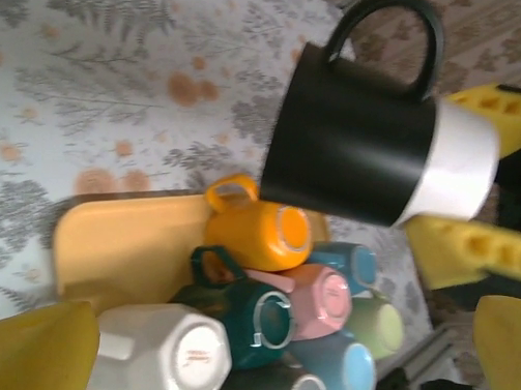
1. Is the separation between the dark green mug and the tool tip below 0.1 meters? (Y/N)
N.
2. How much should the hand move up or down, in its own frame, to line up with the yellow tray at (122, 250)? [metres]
Down by 0.161 meters.
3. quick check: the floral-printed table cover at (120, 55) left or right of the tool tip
Left.
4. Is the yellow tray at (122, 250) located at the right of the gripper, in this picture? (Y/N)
N.
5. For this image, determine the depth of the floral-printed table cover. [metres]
0.444 meters.
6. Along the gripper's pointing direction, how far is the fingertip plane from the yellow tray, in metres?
0.236 meters.
